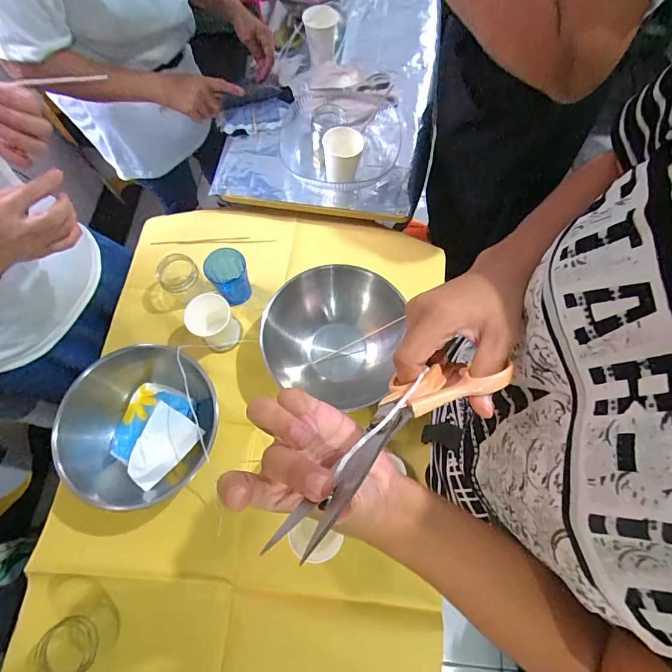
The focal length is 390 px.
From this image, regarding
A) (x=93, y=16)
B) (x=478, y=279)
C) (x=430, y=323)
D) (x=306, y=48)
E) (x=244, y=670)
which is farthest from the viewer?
(x=306, y=48)

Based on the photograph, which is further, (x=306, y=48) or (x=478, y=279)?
(x=306, y=48)

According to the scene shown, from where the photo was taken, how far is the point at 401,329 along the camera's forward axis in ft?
2.069

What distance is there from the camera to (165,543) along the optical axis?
23.44 inches

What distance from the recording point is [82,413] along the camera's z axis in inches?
21.37

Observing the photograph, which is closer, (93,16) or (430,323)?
(430,323)

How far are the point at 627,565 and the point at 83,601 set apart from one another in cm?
69.2

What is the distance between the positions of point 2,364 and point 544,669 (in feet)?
2.559

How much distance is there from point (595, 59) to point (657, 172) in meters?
0.358

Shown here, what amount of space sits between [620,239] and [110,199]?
5.239 feet

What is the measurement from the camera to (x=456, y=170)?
0.764 metres

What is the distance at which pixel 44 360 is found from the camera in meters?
0.675

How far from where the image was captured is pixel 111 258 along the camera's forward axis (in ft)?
2.489

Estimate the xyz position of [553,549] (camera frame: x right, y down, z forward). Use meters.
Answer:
(0.122, 0.120, 0.222)

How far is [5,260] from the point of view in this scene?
455mm

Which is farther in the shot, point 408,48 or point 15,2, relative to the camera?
point 408,48

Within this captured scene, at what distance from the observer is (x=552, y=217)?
33.5 cm

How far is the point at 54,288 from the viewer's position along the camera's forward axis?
2.017 ft

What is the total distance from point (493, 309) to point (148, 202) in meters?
1.528

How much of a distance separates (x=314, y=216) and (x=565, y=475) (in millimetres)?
664

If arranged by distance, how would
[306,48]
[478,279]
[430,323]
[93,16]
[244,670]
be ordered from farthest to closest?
[306,48] > [93,16] > [244,670] > [478,279] > [430,323]

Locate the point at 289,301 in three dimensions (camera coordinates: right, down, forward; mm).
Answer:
(-76, -56, 638)

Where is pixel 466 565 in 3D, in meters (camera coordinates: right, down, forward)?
(0.089, 0.156, 0.269)
